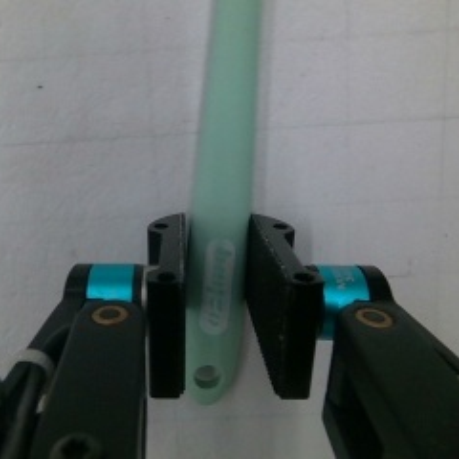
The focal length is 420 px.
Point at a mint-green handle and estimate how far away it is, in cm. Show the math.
Position in the image: (224, 163)
Opposite edges: (192, 199), (250, 203)
Span in the image = √((250 − 192)² + (203 − 199)²) = 58 px
Physical span ≈ 1.3 cm
Depth = focal length × physical span ÷ span in the image = 420 × 1.3 ÷ 58 = 9.4 cm
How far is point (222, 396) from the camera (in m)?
0.115
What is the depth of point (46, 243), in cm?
10.9
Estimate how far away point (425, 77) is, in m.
0.100
